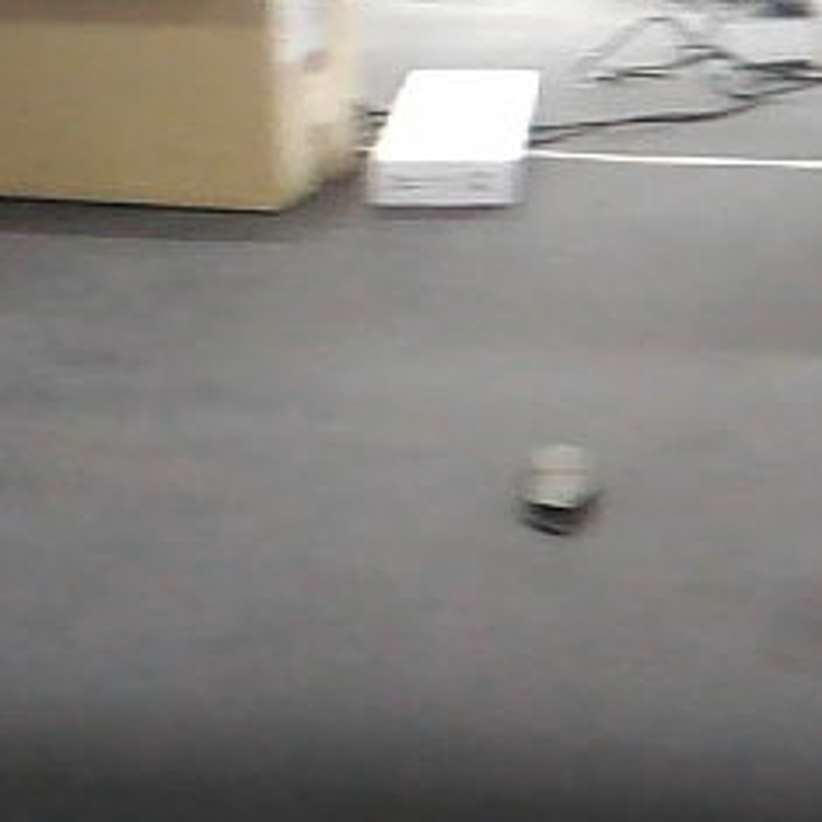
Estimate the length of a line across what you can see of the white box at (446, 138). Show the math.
Real size ≈ 15.0 cm
Endpoints: (379, 138), (526, 138)
Size in the image = 526 − 379 = 147 px
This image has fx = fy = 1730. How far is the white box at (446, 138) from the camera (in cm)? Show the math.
Distance = focal length × real size / size in the image = 1730 × 15.0 / 147 = 176.5 cm
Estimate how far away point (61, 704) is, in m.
0.781
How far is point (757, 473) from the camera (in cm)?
103.0
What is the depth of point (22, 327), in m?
1.316
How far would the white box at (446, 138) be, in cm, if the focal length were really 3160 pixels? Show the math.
Distance = focal length × real size / size in the image = 3160 × 15.0 / 147 = 322.4 cm
